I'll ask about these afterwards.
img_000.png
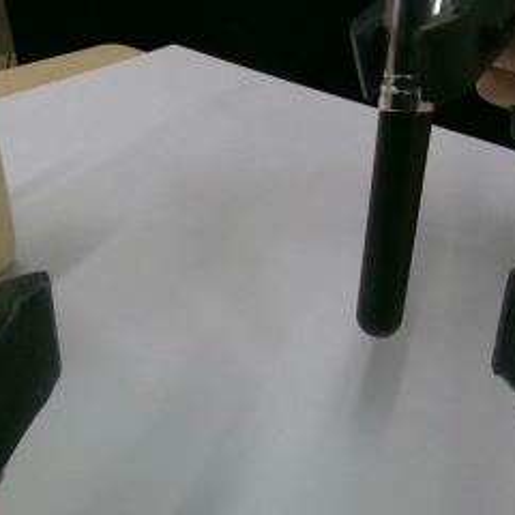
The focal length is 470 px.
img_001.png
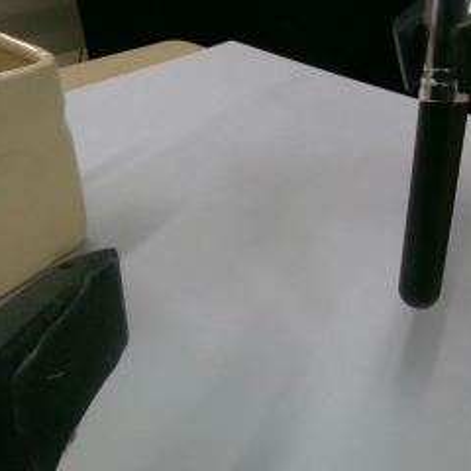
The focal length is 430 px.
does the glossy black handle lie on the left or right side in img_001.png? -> right
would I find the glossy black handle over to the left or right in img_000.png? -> right
